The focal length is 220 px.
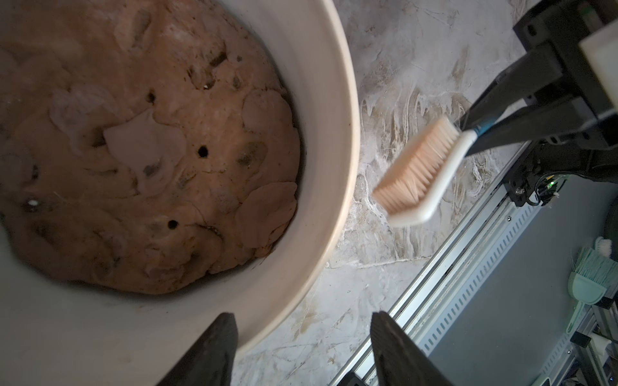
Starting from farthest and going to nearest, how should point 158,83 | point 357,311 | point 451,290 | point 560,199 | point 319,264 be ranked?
point 560,199
point 451,290
point 357,311
point 158,83
point 319,264

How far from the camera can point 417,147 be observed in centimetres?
14.7

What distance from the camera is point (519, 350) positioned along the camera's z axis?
0.473m

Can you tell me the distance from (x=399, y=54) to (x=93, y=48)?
33.4 centimetres

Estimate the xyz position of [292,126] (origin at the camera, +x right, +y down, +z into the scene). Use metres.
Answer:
(-0.009, -0.051, 0.158)

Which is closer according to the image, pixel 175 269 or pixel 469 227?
pixel 175 269

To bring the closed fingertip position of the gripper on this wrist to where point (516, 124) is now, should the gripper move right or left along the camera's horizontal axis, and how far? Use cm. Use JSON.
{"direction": "right", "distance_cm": 14.7}

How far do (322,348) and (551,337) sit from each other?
60.2cm

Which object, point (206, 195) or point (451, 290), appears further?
point (451, 290)

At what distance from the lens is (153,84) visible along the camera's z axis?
0.417ft

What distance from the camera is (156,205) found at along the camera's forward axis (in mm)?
134

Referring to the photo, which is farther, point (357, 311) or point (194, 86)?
point (357, 311)

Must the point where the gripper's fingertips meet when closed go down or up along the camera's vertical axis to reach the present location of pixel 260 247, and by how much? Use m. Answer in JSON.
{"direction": "up", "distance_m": 0.019}

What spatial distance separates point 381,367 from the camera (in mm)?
83

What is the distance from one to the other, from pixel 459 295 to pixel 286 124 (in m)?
0.437

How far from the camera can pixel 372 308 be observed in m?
0.337

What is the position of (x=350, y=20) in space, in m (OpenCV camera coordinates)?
(0.059, -0.218, 0.279)

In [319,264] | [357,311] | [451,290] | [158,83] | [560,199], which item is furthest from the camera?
[560,199]

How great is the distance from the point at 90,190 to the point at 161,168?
0.129 ft

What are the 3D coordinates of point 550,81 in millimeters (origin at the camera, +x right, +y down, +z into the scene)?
(152, -69, 134)

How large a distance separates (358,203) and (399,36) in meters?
0.227

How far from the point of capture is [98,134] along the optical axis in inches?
4.84

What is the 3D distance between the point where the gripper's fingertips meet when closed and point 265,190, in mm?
86

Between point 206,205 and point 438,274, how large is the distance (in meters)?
0.394

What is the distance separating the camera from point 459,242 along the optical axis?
0.382m

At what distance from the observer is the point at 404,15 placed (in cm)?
30.3

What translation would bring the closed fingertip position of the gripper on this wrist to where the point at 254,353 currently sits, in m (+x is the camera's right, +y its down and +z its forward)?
(-0.066, 0.136, 0.188)
